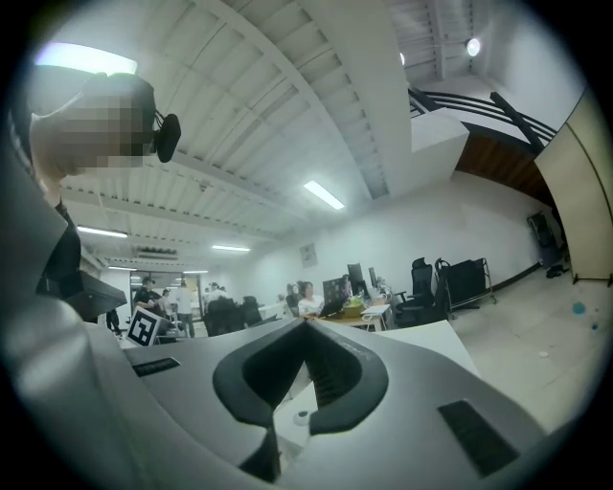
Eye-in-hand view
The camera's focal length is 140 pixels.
Query: Which is farther from the spot the photo was taken from, point (x=291, y=271) or point (x=251, y=270)?
A. point (x=251, y=270) B. point (x=291, y=271)
Result: A
Query: Which is farther from the spot the photo was taken from, point (x=335, y=295) or point (x=192, y=254)?
A. point (x=192, y=254) B. point (x=335, y=295)
Result: A
Query: Which is farther from the spot the photo was taken from, point (x=261, y=255) or point (x=390, y=215)?
A. point (x=390, y=215) B. point (x=261, y=255)
Result: B
Query: Distance of point (x=178, y=237) from the lens?
A. 3.69 m B. 2.57 m C. 5.31 m D. 7.64 m
Result: A
